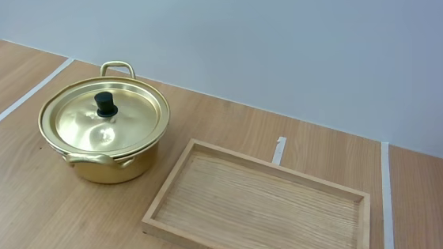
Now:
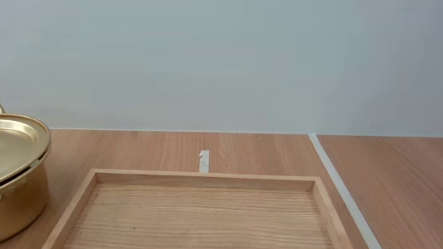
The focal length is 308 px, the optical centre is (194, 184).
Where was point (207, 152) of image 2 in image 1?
[284, 139]
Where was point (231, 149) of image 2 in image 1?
[305, 141]
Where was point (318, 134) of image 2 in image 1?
[390, 145]
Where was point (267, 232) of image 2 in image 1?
[310, 228]
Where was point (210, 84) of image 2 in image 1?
[305, 80]
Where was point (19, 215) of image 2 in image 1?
[140, 167]
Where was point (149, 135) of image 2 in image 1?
[240, 109]
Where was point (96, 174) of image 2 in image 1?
[194, 144]
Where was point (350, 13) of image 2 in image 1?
out of view
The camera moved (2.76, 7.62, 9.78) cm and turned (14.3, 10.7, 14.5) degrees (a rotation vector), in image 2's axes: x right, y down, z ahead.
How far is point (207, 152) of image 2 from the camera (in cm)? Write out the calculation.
Match in image 1: (284, 139)
Lens distortion: small
Without the rotation = (284, 139) rotated by (-14.3, -10.7, -14.5) degrees = (220, 203)
Disparity in y = 203 − 152 = 51 px
Pixels from centre = 203 − 184 = 19 px
Depth = (focal length × move down − pixels from centre × move ahead) / disparity = (308 × 7.62 − 19 × 9.78) / 51 = (2346.96 − 185.82) / 51 = 2161.14 / 51 = 42.4 cm
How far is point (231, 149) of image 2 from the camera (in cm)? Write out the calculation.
Match in image 1: (305, 141)
Lens distortion: small
Without the rotation = (305, 141) rotated by (-14.3, -10.7, -14.5) degrees = (239, 200)
Disparity in y = 200 − 149 = 51 px
Pixels from centre = 200 − 184 = 16 px
Depth = (focal length × move down − pixels from centre × move ahead) / disparity = (308 × 7.62 − 16 × 9.78) / 51 = (2346.96 − 156.48) / 51 = 2190.48 / 51 = 43.0 cm
